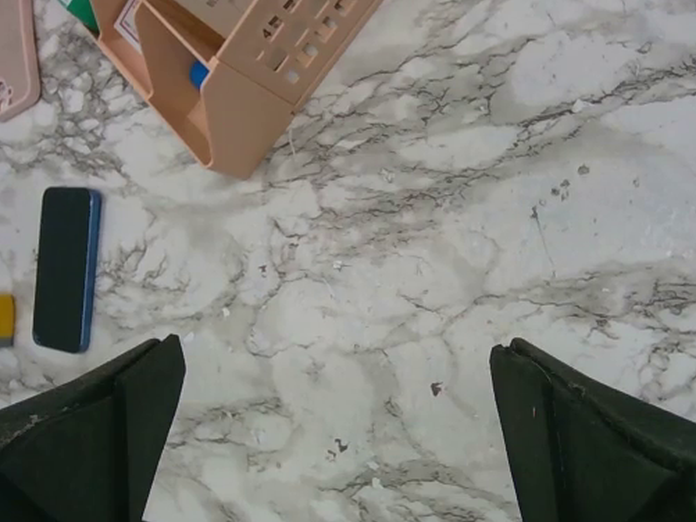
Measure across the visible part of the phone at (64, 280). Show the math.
Physical span: about 14.5 cm
Endpoints: (59, 349), (73, 188)
Apparent span = sqrt((73 - 59)^2 + (349 - 188)^2) = 162 px
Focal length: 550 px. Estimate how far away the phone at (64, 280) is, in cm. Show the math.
Distance = focal length * physical span / apparent span = 550 * 14.5 / 162 = 49.2 cm
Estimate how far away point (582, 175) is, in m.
0.31
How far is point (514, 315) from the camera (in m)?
0.32
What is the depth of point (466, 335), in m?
0.33
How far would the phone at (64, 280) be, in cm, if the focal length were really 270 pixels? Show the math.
Distance = focal length * physical span / apparent span = 270 * 14.5 / 162 = 24.2 cm
